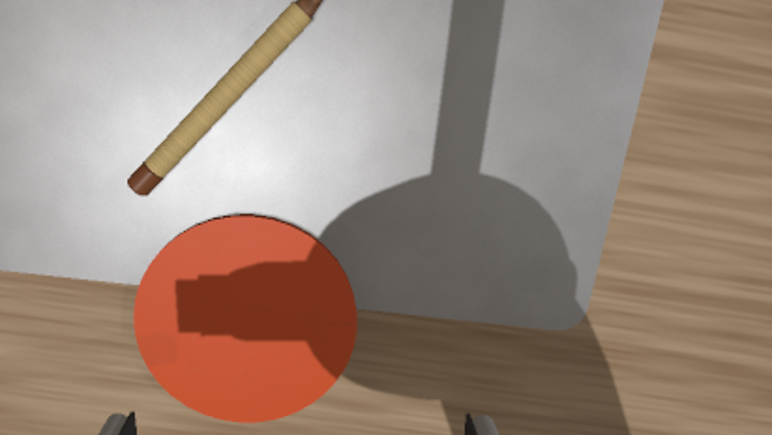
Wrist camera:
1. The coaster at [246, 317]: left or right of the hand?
With respect to the fingers, the coaster at [246, 317] is located on the left.
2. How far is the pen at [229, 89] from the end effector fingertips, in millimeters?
The pen at [229, 89] sits 123 millimeters from the gripper's fingertips.
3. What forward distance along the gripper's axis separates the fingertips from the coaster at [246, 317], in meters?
For the fingertips to be even with the coaster at [246, 317], the arm must advance 0.077 meters.
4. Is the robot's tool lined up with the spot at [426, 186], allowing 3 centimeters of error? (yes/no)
no
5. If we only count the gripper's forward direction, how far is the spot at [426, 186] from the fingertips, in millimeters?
The forward offset of the spot at [426, 186] from the gripper's fingertips along the tool axis is 87 millimeters.
